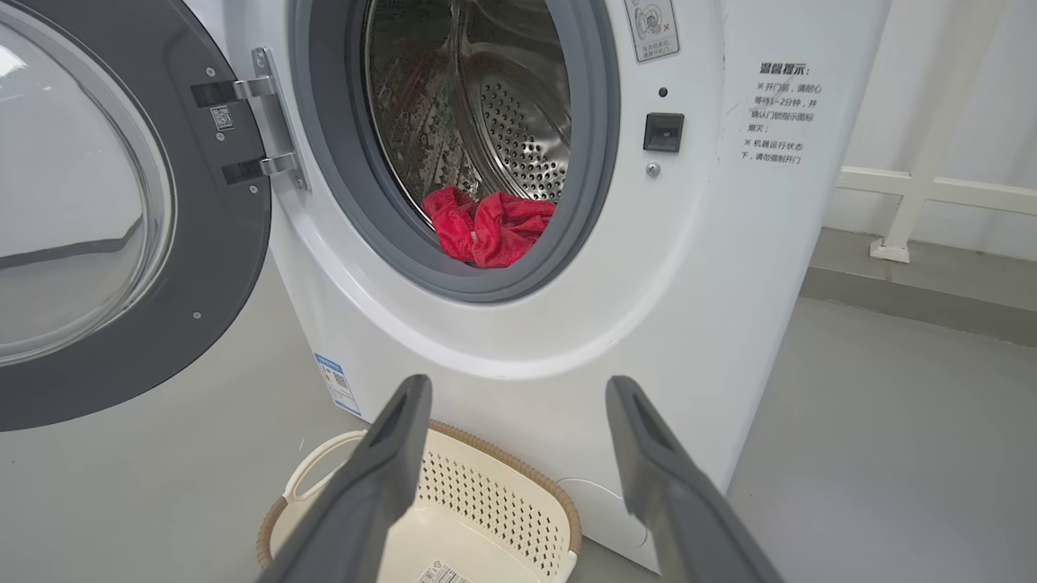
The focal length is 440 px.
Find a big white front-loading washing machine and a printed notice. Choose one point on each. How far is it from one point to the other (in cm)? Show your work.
Big white front-loading washing machine: at (651, 109), depth ≈ 27.0 cm
Printed notice: at (662, 46), depth ≈ 24.9 cm
Offset across the image ≈ 2.5 cm
Depth offset = 27.0 - 24.9 = 2.1 cm
Straight-line distance = √(offset across the image² + depth offset²) = √(2.5² + 2.1²) = 3.3 cm
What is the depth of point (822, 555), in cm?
52.5
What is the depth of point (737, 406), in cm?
32.1
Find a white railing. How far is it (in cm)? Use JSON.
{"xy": [918, 185], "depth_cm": 89.6}
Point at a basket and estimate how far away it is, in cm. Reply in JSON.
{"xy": [483, 543], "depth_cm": 56.8}
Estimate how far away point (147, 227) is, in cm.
42.5
